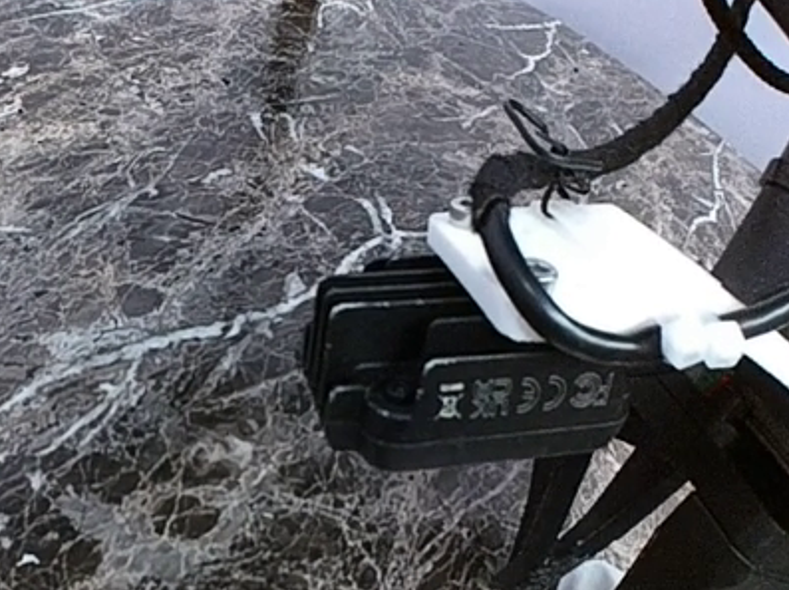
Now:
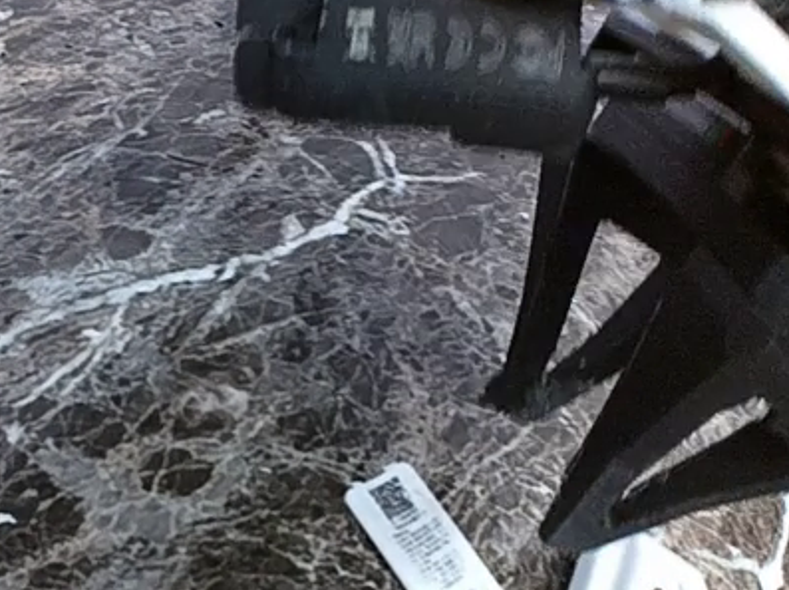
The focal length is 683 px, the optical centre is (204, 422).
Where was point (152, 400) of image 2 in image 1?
[163, 450]
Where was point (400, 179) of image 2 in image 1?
[397, 235]
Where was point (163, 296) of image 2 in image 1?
[174, 352]
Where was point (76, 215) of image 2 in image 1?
[92, 273]
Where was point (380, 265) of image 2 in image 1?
hidden
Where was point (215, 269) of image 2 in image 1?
[222, 326]
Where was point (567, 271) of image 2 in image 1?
moved
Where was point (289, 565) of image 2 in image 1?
out of view
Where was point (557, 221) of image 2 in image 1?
moved
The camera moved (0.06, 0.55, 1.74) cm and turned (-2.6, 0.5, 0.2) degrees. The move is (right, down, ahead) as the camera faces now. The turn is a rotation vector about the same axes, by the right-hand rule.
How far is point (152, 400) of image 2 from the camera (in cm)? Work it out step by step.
Match in image 1: (163, 450)
Lens distortion: small
Without the rotation = (163, 450) rotated by (2.6, -0.5, -0.2) degrees = (157, 419)
Shift in y = 419 − 400 = 19 px
Pixels from centre = 419 − 422 = -3 px
Depth = (focal length × move down − pixels from centre × move ahead) ÷ shift = (683 × 0.55 − (-3) × 1.74) ÷ 19 = (375.65 − (-5.22)) ÷ 19 = 380.87 ÷ 19 = 20.0 cm
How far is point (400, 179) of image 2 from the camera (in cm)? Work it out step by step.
Match in image 1: (397, 235)
Lens distortion: too large to triangulate
Depth by eye ≈ 25.6 cm
